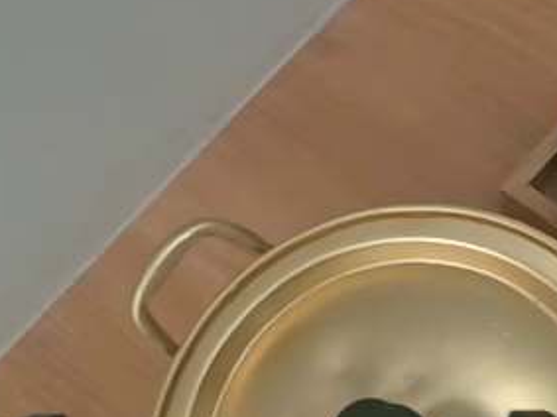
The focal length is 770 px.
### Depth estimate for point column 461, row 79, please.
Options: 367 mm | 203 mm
367 mm

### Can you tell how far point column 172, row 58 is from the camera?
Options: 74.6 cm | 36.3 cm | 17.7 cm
36.3 cm

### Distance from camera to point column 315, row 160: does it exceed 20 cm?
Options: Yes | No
Yes

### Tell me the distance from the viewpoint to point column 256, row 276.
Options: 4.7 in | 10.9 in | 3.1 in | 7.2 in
10.9 in

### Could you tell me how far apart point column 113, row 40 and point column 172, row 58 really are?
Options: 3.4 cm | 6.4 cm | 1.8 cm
3.4 cm

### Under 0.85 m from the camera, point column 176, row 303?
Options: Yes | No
Yes

